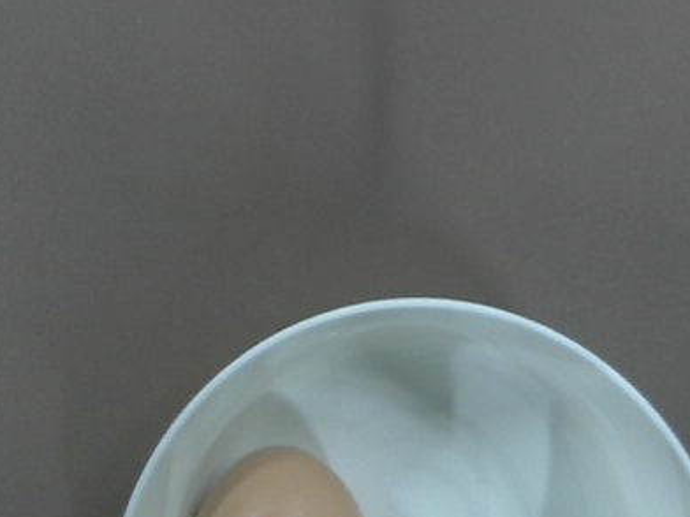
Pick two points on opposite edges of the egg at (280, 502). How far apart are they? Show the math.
Real size ≈ 3.3 cm
Endpoints: (203, 502), (354, 502)
Size in the image = 354 − 203 = 151 px
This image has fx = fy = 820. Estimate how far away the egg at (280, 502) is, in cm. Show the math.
Distance from the camera = focal length × real size / size in the image = 820 × 3.3 / 151 = 17.9 cm
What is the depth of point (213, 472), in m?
0.186
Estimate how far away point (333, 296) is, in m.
0.205
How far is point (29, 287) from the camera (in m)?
0.208
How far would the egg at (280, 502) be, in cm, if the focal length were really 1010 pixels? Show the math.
Distance from the camera = focal length × real size / size in the image = 1010 × 3.3 / 151 = 22.1 cm
